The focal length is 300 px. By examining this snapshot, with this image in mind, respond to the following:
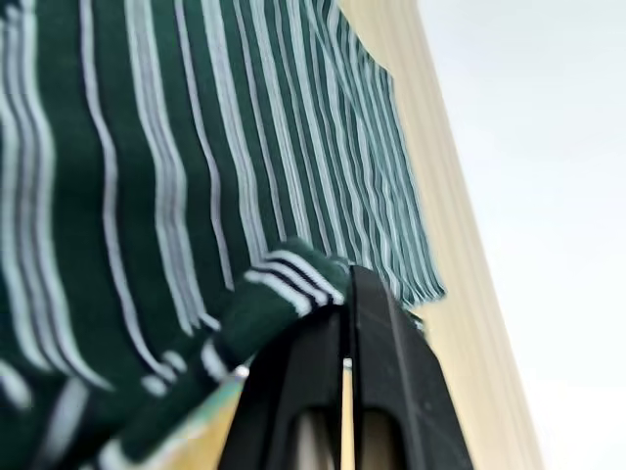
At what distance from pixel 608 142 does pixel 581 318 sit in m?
0.318

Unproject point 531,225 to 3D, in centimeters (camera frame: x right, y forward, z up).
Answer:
(42.2, 58.6, 5.1)

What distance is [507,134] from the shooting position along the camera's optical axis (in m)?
0.582

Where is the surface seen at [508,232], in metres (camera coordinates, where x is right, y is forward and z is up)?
(0.392, 0.611, 0.040)

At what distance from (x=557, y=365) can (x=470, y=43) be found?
647 mm

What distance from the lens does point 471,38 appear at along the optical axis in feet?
1.878

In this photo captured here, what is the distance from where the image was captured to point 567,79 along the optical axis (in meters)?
0.515

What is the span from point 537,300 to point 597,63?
0.428 metres

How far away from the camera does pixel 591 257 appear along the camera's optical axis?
1.766 feet

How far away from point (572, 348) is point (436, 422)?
70.6 centimetres

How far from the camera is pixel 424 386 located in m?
0.057

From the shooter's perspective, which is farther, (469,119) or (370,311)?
(469,119)

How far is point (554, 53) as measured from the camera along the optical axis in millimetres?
515

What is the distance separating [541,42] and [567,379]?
62.3 cm

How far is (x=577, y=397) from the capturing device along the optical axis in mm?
558

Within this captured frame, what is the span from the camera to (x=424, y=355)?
2.44 inches

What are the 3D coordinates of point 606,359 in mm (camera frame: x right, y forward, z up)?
(530, 534, -197)

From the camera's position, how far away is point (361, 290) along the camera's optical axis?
0.236 ft

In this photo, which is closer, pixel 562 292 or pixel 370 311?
pixel 370 311

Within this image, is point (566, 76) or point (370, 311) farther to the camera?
point (566, 76)

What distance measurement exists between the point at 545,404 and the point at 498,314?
7.78 inches
